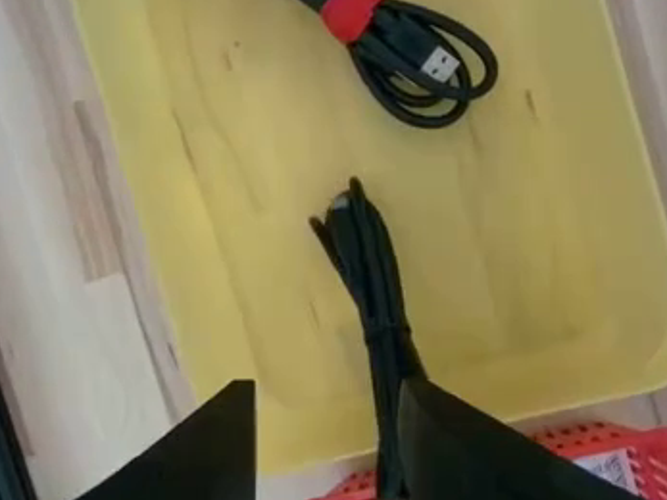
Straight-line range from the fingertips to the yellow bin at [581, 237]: 0.215 metres.
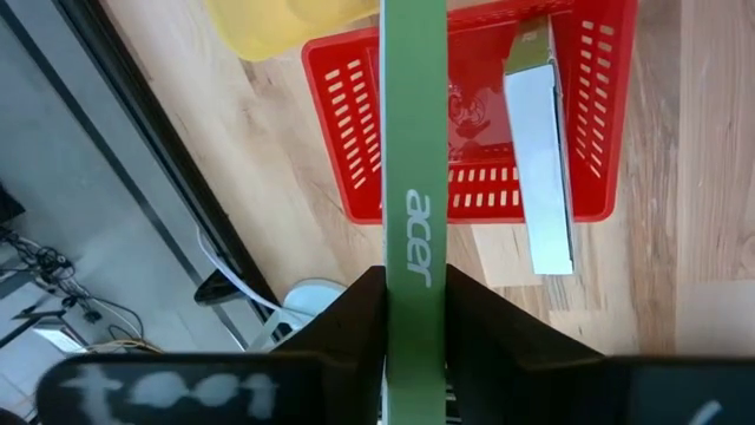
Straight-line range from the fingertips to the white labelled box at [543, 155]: 0.063 metres.
